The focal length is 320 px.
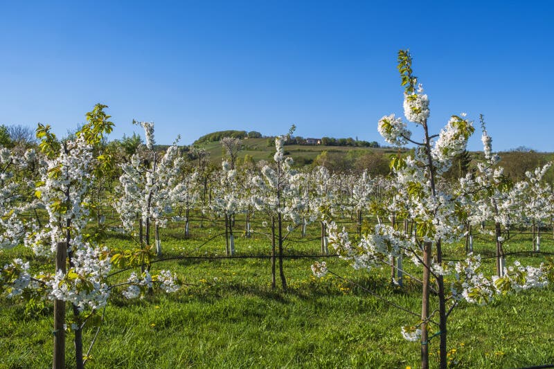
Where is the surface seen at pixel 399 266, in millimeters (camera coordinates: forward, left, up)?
(9312, -3543, -2368)

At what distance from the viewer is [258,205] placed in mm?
10938

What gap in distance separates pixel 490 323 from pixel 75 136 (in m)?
8.99

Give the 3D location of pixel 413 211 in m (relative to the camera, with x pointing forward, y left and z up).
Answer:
(3.96, -1.68, -0.33)

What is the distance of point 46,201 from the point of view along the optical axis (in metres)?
3.56

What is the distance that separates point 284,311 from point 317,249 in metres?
9.36

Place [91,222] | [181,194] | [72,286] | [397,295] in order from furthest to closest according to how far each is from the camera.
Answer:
[91,222], [181,194], [397,295], [72,286]

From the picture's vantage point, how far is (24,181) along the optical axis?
16891 millimetres

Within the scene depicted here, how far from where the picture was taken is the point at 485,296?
3664mm

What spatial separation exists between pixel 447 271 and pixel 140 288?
3689 millimetres

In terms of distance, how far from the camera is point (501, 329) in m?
7.00

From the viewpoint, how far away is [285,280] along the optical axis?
10094mm

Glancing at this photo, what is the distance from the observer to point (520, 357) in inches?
219

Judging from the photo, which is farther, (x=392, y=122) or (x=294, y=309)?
(x=294, y=309)

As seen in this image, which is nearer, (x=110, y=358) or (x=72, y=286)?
(x=72, y=286)

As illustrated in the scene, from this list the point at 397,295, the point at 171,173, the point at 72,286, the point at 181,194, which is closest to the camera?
the point at 72,286

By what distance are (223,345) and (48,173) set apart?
168 inches

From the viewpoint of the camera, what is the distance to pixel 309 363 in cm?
541

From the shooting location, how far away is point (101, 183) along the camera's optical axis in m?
25.2

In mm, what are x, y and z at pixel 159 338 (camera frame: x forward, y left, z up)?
(6148, 2246, -2942)

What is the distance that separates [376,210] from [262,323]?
4.16 m

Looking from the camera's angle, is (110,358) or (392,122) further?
(110,358)

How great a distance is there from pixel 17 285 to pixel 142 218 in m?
9.19
